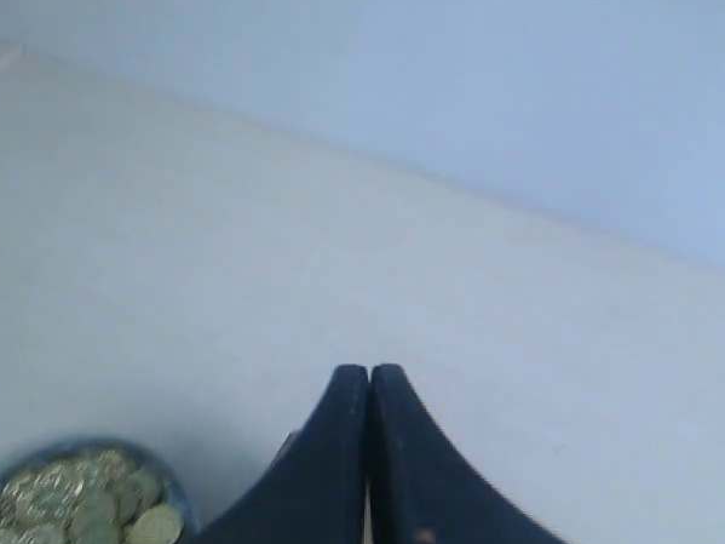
I want to know how far the plate near (182, 497) is from the camera. No need to be exact.
18 inches
How much extra depth does the point at (218, 126) have over the point at (3, 269)? No need to be exact.
5 inches
depth of the point at (306, 441)
No need to be exact.
3 inches
Looking at this photo, is the point at (386, 145) or the point at (213, 517) farther from where the picture was taken?
The point at (386, 145)
The point at (540, 49) is how far from the camera? No need to be exact.
19 inches
Looking at this photo, what's the depth of the point at (79, 372)? No need to be exact.
21 inches
